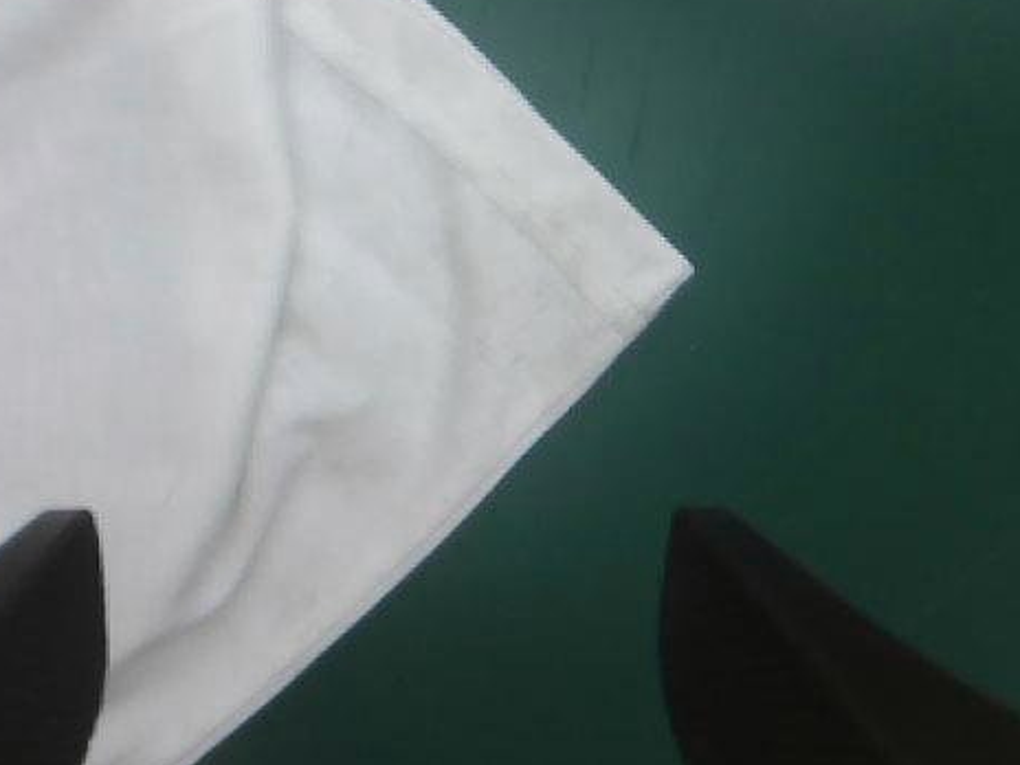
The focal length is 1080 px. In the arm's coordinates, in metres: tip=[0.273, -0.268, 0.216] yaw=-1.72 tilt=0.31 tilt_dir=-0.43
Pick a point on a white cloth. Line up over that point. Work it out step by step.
White cloth: pixel (106, 198)
Where the gripper would land: (338, 396)
Gap right in the image ≈ -0.051 m
Gap up in the image ≈ 0.048 m
Image right, in the arm's axes = (cos(yaw), sin(yaw)) = (cos(-1.72), sin(-1.72)) = (-0.149, -0.989)
Image up, in the arm's axes = (-sin(yaw), cos(yaw)) = (0.989, -0.149)
Move = gap right · image right + gap up · image up = -0.051 · (-0.149, -0.989) + 0.048 · (0.989, -0.149) = (0.055, 0.043) m
Goal = tip + move = (0.273, -0.268) + (0.055, 0.043) = (0.328, -0.225) m
Distance to move = √(0.055² + 0.043²) = 0.070 m
Lined up already (within 0.02 m)? 0.070 ≥ 0.02, so no
